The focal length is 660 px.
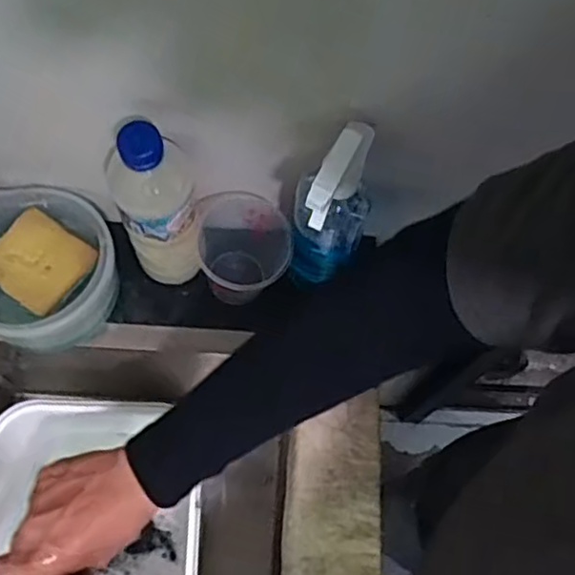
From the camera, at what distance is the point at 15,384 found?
30.23 inches

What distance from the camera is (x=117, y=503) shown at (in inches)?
19.58

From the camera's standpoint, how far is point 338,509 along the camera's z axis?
592mm

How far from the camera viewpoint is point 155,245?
1.879 ft

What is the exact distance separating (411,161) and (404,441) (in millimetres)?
1065

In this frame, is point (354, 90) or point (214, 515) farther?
point (214, 515)

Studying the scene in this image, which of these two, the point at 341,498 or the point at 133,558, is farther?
the point at 133,558

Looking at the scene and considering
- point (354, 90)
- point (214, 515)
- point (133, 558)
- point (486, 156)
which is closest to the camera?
point (354, 90)

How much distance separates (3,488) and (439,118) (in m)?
0.537

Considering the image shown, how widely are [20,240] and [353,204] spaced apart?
0.985 ft

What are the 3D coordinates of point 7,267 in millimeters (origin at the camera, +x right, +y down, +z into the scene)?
(-249, -18, 584)

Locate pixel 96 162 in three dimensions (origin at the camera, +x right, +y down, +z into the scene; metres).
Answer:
(-0.166, -0.109, 0.570)

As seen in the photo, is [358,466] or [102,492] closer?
[102,492]

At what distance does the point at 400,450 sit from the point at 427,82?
118.5 centimetres

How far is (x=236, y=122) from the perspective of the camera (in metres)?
0.516

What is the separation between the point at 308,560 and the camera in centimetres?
57.5

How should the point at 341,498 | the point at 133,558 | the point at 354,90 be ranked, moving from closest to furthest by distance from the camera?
the point at 354,90 → the point at 341,498 → the point at 133,558

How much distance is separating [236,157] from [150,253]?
0.382ft

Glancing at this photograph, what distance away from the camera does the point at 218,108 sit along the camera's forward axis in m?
0.503

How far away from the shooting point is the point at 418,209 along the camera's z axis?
2.085 ft

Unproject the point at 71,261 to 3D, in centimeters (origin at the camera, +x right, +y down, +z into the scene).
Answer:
(-19.6, -2.3, 59.5)

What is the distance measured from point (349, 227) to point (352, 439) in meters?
0.206

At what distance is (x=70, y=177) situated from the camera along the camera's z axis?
1.929 ft
